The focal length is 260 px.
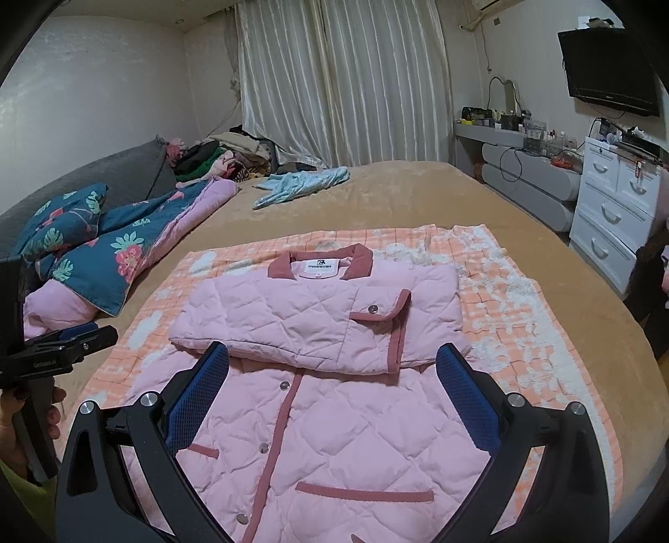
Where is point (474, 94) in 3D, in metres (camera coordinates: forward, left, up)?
(2.034, -1.606, 2.044)

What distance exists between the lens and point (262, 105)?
7.373 ft

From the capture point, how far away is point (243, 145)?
2.081 meters

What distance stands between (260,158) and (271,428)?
2.386 meters

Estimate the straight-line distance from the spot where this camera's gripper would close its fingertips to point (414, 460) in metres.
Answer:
0.205

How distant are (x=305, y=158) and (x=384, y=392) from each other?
260.3 cm

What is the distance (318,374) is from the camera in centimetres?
34.2

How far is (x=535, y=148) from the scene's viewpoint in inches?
53.68

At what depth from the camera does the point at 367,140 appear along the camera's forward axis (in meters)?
2.458

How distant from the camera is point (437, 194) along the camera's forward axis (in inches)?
37.40

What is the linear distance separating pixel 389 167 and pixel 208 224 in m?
1.097

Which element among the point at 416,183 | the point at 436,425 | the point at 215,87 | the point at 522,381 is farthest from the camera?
the point at 215,87

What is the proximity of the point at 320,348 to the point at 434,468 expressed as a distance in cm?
21.8

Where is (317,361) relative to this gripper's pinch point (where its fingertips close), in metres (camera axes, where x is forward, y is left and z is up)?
(0.204, 0.021, -0.082)

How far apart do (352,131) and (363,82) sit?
578mm

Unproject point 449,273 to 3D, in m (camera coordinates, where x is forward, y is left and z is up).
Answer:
(0.427, -0.210, 0.001)

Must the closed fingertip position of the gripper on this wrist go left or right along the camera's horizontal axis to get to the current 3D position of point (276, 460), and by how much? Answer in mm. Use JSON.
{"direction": "left", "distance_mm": 66}

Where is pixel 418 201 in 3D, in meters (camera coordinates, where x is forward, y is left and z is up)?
(0.906, -0.324, 0.274)

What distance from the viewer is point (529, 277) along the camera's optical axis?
0.447m

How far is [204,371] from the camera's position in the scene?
0.279 ft

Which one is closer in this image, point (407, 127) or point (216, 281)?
point (216, 281)

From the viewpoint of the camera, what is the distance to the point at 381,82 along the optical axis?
2.069 metres

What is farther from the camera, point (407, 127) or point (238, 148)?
point (407, 127)

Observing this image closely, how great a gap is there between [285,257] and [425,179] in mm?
897

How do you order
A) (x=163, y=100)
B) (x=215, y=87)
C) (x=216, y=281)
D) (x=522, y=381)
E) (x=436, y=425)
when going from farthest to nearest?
(x=215, y=87) → (x=163, y=100) → (x=216, y=281) → (x=522, y=381) → (x=436, y=425)

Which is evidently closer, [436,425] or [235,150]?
[436,425]

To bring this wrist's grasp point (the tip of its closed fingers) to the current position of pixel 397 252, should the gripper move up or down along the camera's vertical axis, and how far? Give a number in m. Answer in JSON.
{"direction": "up", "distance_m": 0.090}
